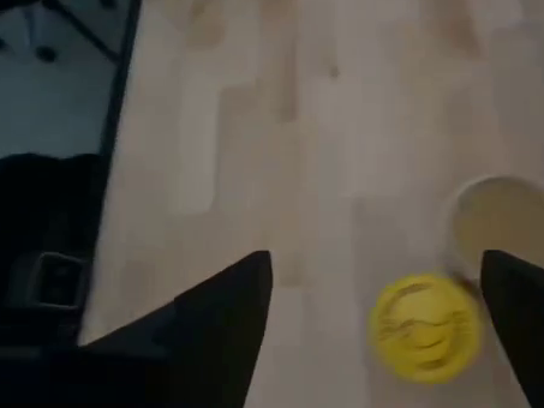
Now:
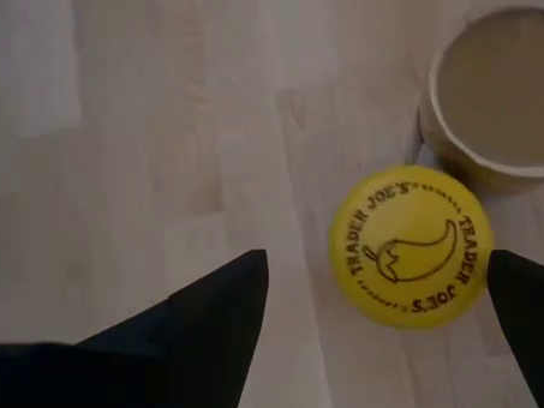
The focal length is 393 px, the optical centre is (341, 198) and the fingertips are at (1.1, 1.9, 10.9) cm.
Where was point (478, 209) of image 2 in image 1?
[471, 306]
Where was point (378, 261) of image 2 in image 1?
[401, 332]
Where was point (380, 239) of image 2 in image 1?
[402, 318]
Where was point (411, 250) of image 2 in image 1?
[423, 327]
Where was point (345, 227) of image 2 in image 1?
[381, 307]
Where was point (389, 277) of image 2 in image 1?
[407, 344]
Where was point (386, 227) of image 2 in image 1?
[408, 310]
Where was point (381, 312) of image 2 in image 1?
[400, 367]
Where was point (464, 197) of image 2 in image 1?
[462, 297]
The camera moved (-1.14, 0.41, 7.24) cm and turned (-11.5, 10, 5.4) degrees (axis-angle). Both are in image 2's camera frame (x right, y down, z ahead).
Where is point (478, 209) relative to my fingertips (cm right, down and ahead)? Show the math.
Match in image 1: (471, 306)
Lens distortion: small
Corrected for the turn = (471, 306) rotated by (11.5, -10, -5.4) degrees = (401, 213)
Disparity in x = 401 - 478 = -77 px
Pixels from centre = 401 - 341 = 60 px
Depth = (focal length · move right - pixels from centre · move ahead) / disparity = (393 · (-1.14) - 60 · 7.24) / (-77) = (-448.02 - 434.4) / (-77) = -882.42 / (-77) = 11.5 cm
Right of the camera = (x - centre x) · depth / focal length = (478 - 341) · 11.5 / 393 = 4.0 cm
Down from the camera = (y - centre y) · depth / focal length = (209 - 198) · 11.5 / 393 = 0.3 cm
From the fingertips = (right, down, depth) - fingertips = (4.0, 0.3, 11.5) - (1.1, 1.9, 10.9) = (2.9, -1.6, 0.6) cm
Between the fingers? maybe
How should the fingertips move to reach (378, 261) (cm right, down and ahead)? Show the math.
Match in image 1: (401, 332)
Lens distortion: small
Corrected for the turn = (401, 332) rotated by (11.5, -10, -5.4) degrees = (339, 245)
Disparity in x = 339 - 378 = -39 px
Pixels from centre = 339 - 341 = -2 px
Depth = (focal length · move right - pixels from centre · move ahead) / disparity = (393 · (-1.14) - (-2) · 7.24) / (-39) = (-448.02 - (-14.48)) / (-39) = -433.54 / (-39) = 11.1 cm
Right of the camera = (x - centre x) · depth / focal length = (378 - 341) · 11.1 / 393 = 1.0 cm
Down from the camera = (y - centre y) · depth / focal length = (261 - 198) · 11.1 / 393 = 1.8 cm
From the fingertips = (right, down, depth) - fingertips = (1.0, 1.8, 11.1) - (1.1, 1.9, 10.9) = (-0.1, -0.1, 0.2) cm
Between the fingers? yes
